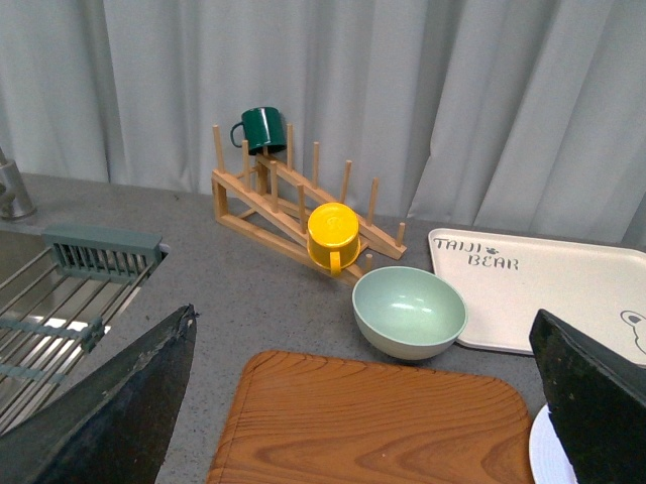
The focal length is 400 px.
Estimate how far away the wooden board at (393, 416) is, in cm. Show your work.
Actual span ≈ 30.7 cm
Edges: (228, 416), (529, 416)
Span in the image = 529 - 228 = 301 px
Depth = focal length · actual span / span in the image = 400 · 30.7 / 301 = 40.8 cm
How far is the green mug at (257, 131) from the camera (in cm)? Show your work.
Actual span ≈ 7.7 cm
Edges: (256, 108), (259, 153)
Span in the image = √((259 - 256)² + (153 - 108)²) = 45 px
Depth = focal length · actual span / span in the image = 400 · 7.7 / 45 = 68.4 cm
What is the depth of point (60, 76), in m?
0.71
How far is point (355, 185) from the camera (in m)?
0.74
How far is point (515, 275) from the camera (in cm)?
63.9
